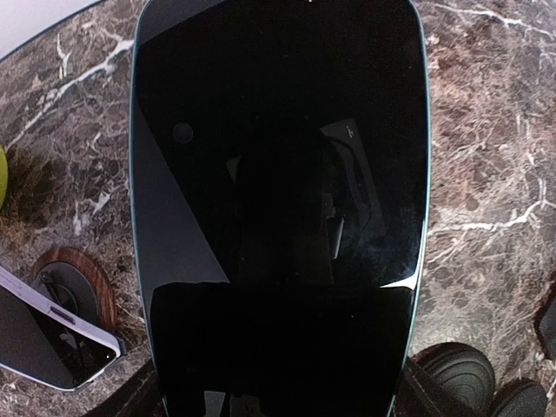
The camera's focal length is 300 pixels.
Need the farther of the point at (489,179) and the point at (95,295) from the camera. The point at (489,179)
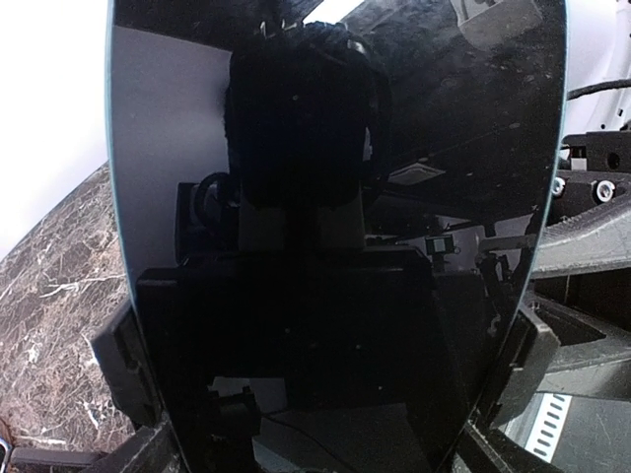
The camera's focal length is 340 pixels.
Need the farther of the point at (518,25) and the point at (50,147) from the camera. The point at (50,147)
